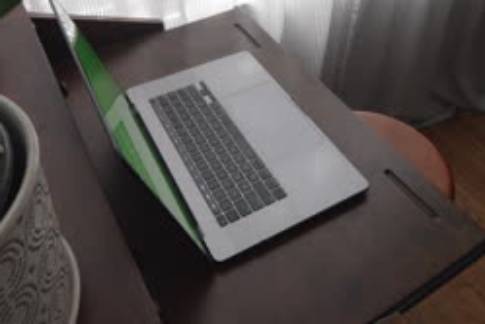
Q: how long is the thing, the laptop trackpad at pixel (271, 121)
Measure in cm.
A: close to 15.6 centimetres
Q: Order the green laptop lid at pixel (123, 123) and the laptop trackpad at pixel (271, 121) by distance to the camera: which is closest?
A: Going with the green laptop lid.
Q: How far from the camera would you say the laptop keyboard at pixel (217, 155) is? Measure in cm.
A: Somewhere near 85.6 centimetres.
Q: what is distance of the silver laptop at pixel (219, 145) to the camera
Measure in cm.
A: Around 87.2 centimetres.
